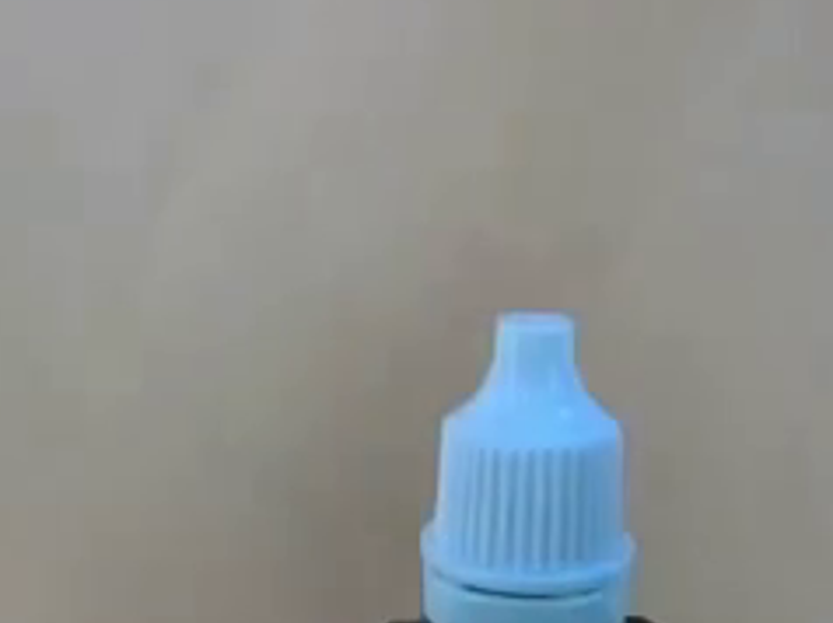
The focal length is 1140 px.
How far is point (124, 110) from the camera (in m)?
0.126
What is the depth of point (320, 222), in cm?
12.6
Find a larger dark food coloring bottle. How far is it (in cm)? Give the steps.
Pixel: (530, 551)
Endpoints: (425, 605), (624, 605)
Size in the image = 624 − 425 = 199 px
Real size ≈ 1.7 cm
Distance from the camera = focal length × real size / size in the image = 1140 × 1.7 / 199 = 9.7 cm
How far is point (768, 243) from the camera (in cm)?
12.7
